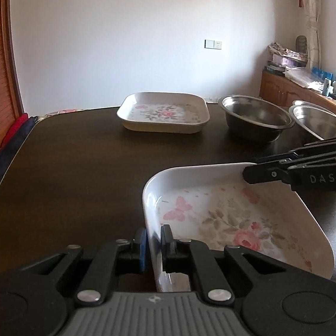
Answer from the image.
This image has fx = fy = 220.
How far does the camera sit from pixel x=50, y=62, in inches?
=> 61.8 inches
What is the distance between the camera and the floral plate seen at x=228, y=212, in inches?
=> 7.3 inches
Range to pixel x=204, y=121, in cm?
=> 30.5 centimetres
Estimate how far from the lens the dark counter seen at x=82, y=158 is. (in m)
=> 0.258 metres
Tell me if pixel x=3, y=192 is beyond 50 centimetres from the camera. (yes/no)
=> No
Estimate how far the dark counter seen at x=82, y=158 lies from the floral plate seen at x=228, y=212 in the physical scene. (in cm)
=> 18.1 centimetres
